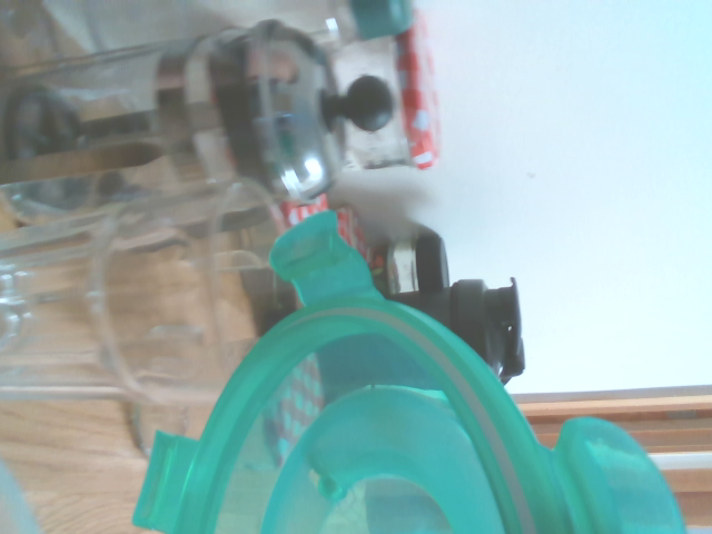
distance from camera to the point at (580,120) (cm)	46.2
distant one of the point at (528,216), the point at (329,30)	point at (528,216)
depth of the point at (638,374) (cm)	88.3
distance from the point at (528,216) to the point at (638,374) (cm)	42.4
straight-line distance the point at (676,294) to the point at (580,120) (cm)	30.4
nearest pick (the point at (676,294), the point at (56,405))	point at (56,405)
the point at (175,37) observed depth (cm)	34.6
